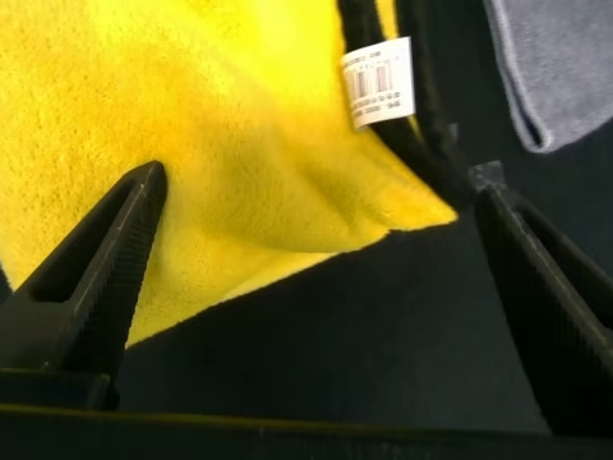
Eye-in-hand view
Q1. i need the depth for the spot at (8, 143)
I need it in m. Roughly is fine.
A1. Depth: 0.11 m.

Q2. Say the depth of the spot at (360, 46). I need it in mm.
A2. Around 135 mm.

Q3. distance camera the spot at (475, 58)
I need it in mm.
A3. 209 mm from the camera.

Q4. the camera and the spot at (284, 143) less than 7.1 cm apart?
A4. No.

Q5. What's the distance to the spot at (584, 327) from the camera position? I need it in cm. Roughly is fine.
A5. 8 cm or so.

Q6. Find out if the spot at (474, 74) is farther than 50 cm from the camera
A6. No.

